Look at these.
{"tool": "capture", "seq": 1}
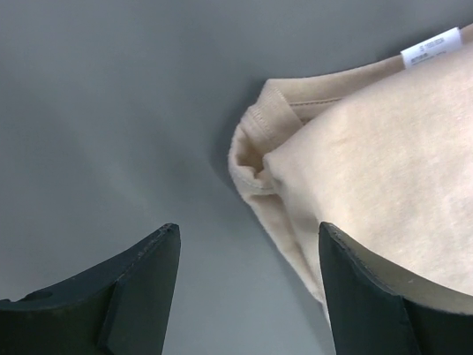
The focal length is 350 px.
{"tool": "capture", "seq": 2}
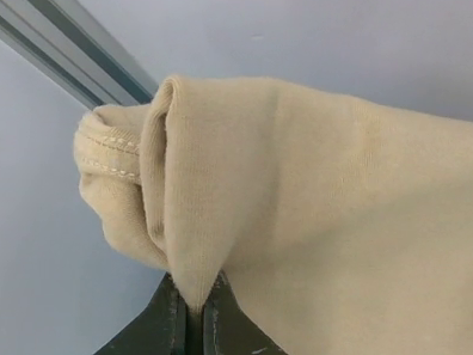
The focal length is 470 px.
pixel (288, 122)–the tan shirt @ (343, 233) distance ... 47 millimeters
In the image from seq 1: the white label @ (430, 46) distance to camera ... 161 millimeters
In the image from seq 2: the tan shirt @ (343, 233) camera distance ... 170 millimeters
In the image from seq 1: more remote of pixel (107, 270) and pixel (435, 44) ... pixel (435, 44)
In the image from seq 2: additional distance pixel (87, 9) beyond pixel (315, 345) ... 79 millimeters
